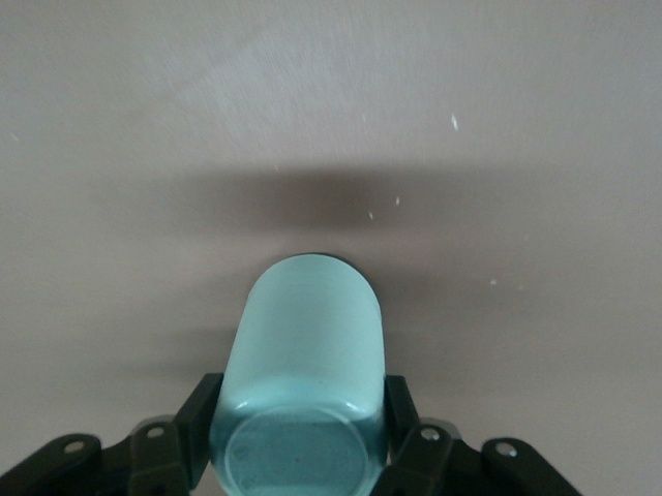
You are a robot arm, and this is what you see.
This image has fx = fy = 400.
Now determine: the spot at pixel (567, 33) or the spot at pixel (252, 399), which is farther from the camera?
the spot at pixel (567, 33)
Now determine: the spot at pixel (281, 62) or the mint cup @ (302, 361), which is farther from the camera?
the spot at pixel (281, 62)
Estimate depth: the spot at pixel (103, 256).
7.7 inches
